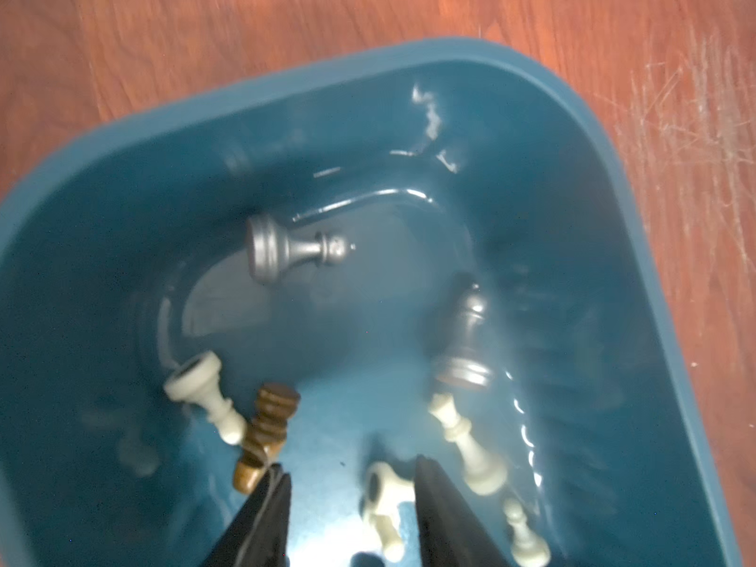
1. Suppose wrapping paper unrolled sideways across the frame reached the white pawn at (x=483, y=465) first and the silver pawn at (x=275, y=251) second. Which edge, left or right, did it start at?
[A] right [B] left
A
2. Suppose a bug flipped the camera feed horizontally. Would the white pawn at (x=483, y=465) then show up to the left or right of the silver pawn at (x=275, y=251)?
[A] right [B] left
B
